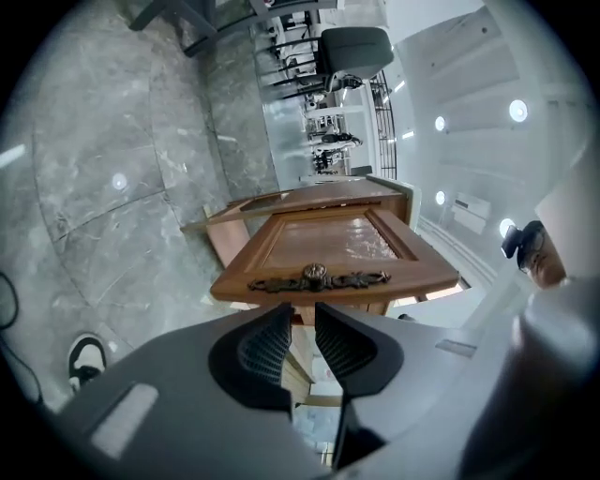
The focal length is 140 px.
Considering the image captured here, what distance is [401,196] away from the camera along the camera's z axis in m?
0.320

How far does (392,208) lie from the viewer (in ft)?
1.092

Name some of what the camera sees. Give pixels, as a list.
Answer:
- ornate metal handle (314, 277)
- cabinet door (328, 243)
